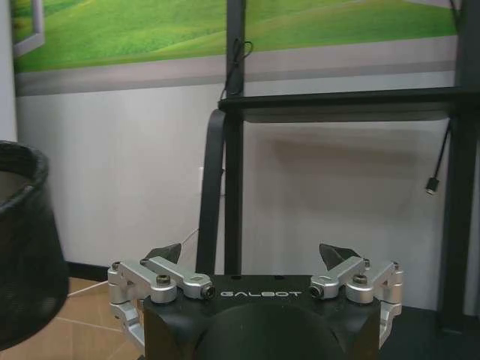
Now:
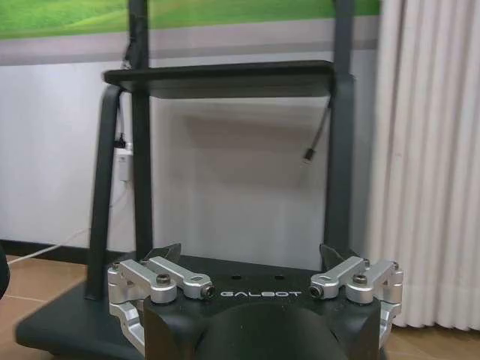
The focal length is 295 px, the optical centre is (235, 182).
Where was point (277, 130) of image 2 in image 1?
[377, 155]
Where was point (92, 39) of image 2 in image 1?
[177, 64]
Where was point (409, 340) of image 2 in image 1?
out of view
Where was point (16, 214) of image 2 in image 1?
[91, 237]
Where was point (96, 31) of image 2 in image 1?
[181, 56]
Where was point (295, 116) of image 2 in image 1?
[396, 140]
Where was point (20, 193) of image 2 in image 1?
[96, 217]
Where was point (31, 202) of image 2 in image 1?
[107, 225]
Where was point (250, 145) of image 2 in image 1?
[346, 170]
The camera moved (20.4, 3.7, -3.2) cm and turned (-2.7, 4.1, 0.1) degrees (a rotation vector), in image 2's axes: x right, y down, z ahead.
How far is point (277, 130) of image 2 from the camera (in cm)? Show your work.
Same point in image 1: (377, 155)
Lens distortion: small
Without the rotation = (377, 155) rotated by (2.7, -4.1, -0.1) degrees = (352, 142)
Disparity in x = 352 - 277 = 75 px
Pixels from centre = 352 - 235 = 117 px
Depth = (focal length * move right - pixels from centre * move ahead) / disparity = (295 * 20.4 - 117 * (-3.2)) / 75 = (6018 - (-374.4)) / 75 = 6392.4 / 75 = 85.2 cm
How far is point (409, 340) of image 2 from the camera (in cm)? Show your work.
Same point in image 1: out of view, so can't triangulate
Estimated depth: about 67.6 cm
